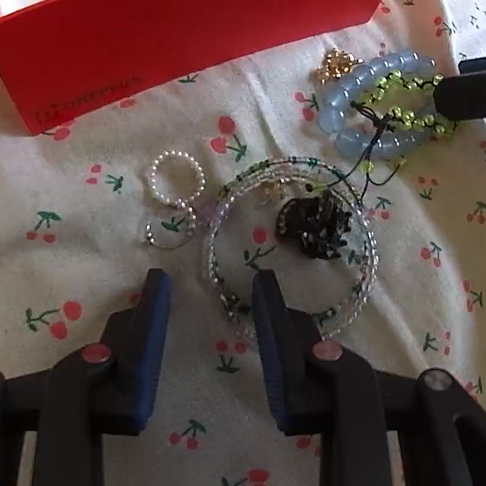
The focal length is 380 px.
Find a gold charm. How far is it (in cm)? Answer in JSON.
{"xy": [337, 66], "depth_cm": 16.4}
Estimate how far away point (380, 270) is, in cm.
12.8
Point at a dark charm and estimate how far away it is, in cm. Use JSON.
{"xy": [313, 225], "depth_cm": 12.8}
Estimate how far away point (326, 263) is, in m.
0.128
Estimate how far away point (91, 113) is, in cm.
13.5
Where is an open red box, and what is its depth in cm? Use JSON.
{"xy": [176, 5], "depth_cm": 10.9}
